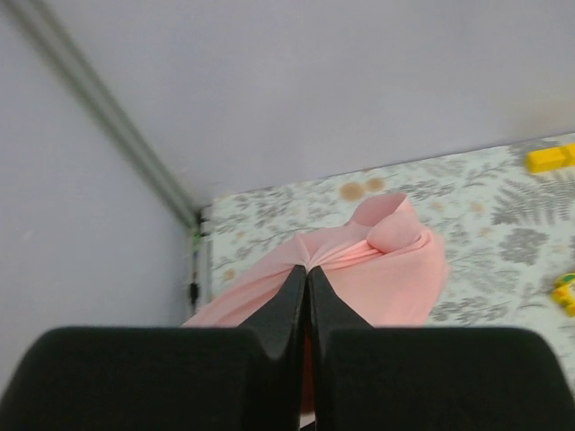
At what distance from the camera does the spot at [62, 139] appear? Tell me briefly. In camera coordinates, the spot at [62, 139] has a depth of 40.9 centimeters.
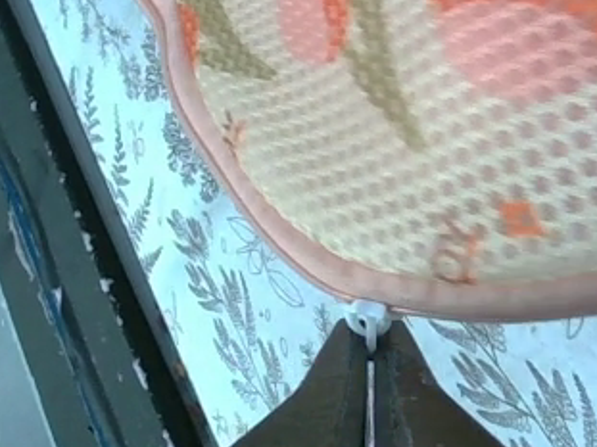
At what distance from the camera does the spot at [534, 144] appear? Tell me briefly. In camera coordinates, the spot at [534, 144] has a depth of 11.3 centimeters.
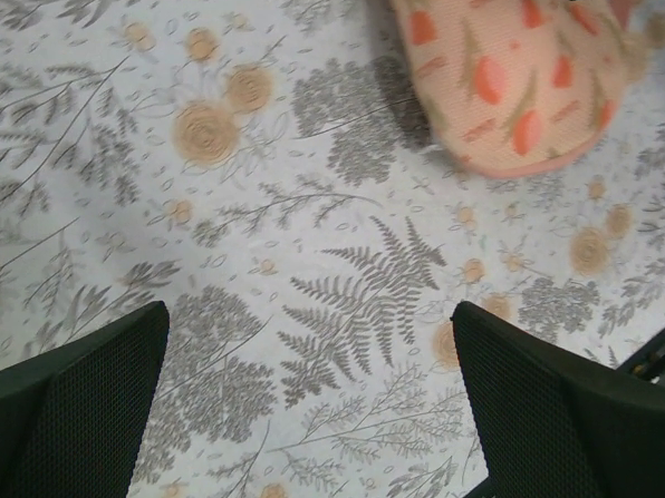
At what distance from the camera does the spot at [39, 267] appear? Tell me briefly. In camera coordinates, the spot at [39, 267] has a depth of 27.2 centimeters.
